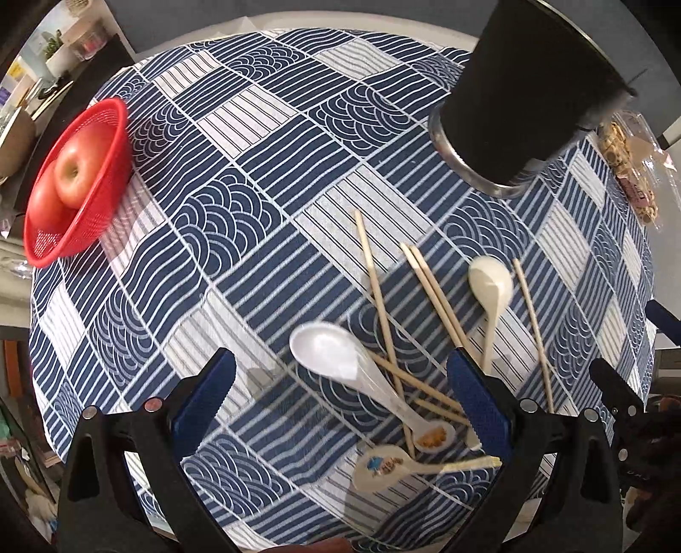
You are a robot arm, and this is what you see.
[request] At which pixel can you see a blue-and-white patchwork tablecloth, and how far away, in centimeters?
[reply] (238, 238), 18 cm
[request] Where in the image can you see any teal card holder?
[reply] I can't find the teal card holder in this picture.
[request] Point to a plain cream plastic spoon, then give the depth in centimeters.
[reply] (489, 285), 17 cm
[request] Given the surface at (439, 83) and the glossy white ceramic spoon @ (340, 357), return the one farther from the camera. Tell me briefly.
[reply] The farther one is the surface at (439, 83).
